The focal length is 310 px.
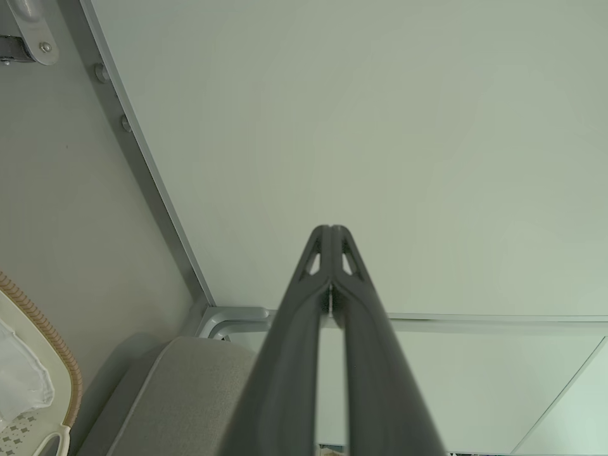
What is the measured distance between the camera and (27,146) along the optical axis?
47.4cm

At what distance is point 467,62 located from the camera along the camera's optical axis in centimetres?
45.3

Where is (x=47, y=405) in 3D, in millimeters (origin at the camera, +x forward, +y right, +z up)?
(391, -321, -222)

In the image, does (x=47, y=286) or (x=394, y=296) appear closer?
(x=47, y=286)

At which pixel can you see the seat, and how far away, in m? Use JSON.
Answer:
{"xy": [181, 392], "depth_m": 0.584}

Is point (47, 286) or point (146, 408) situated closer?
point (47, 286)

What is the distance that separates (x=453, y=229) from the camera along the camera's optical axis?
2.108ft

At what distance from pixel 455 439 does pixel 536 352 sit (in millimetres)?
600

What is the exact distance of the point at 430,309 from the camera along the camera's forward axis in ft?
2.638

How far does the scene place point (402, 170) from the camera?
581 mm

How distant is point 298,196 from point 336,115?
18.7 centimetres

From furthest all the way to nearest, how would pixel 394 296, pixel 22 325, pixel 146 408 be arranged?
pixel 394 296 → pixel 146 408 → pixel 22 325

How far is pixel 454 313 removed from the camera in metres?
0.802

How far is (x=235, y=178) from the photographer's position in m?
0.642

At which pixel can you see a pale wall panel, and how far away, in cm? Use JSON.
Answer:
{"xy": [423, 126], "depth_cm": 52.4}

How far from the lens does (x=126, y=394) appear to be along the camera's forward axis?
0.613 meters

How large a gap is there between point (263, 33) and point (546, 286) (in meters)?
0.816

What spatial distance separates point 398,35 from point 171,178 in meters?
0.509

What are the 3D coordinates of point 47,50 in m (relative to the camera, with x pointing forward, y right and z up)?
(0.426, -0.361, 0.249)
